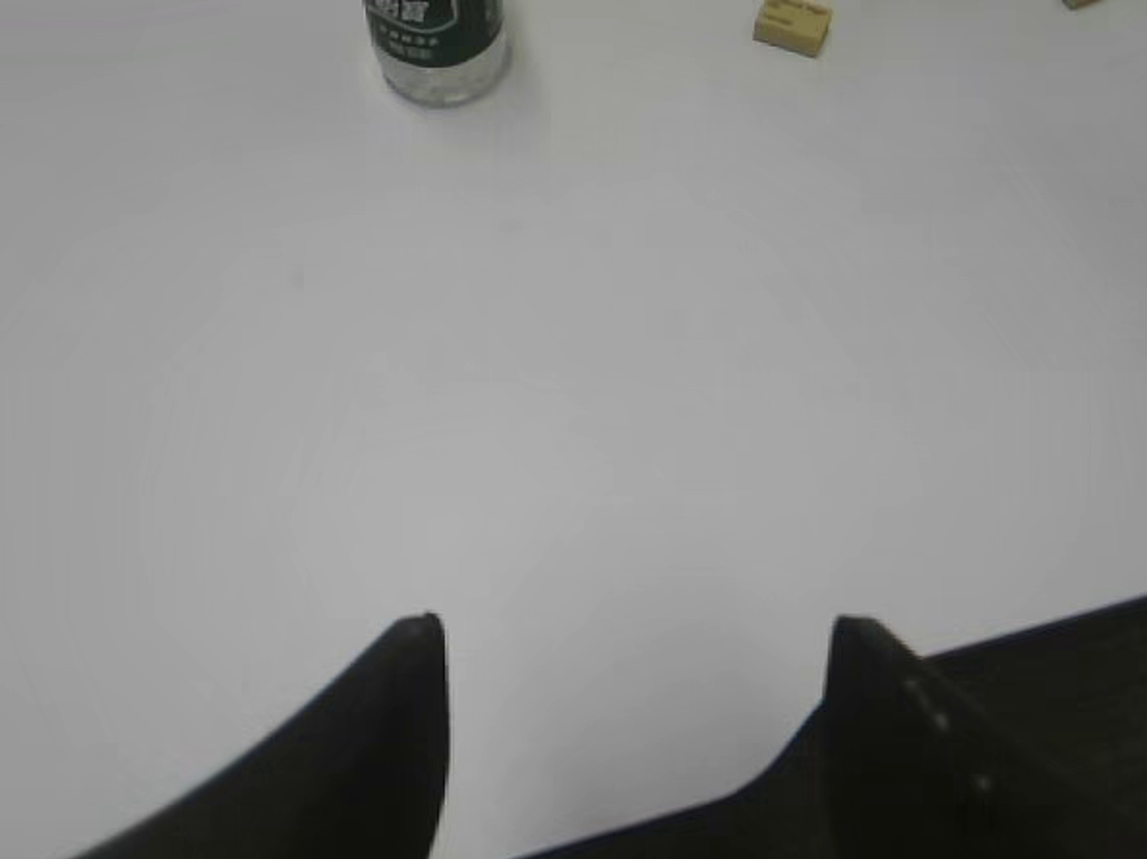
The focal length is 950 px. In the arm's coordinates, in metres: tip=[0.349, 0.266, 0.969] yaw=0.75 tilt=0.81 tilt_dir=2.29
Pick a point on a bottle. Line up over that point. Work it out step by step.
Bottle: at (443, 49)
Where the gripper would land: (603, 814)
Error right in the image: about -0.071 m
Error up in the image: about 0.293 m
Image right, in the arm's axes = (cos(yaw), sin(yaw)) = (cos(0.75), sin(0.75)) = (0.732, 0.682)
Image up, in the arm's axes = (-sin(yaw), cos(yaw)) = (-0.682, 0.732)
Move = error right * image right + error up * image up = -0.071 * (0.732, 0.682) + 0.293 * (-0.682, 0.732) = (-0.252, 0.166) m
Goal = tip + move = (0.349, 0.266) + (-0.252, 0.166) = (0.097, 0.432) m
Distance to move = sqrt((-0.252)^2 + 0.166^2) = 0.302 m
Lined up already (within 0.02 m)? 0.302 >= 0.02, so no
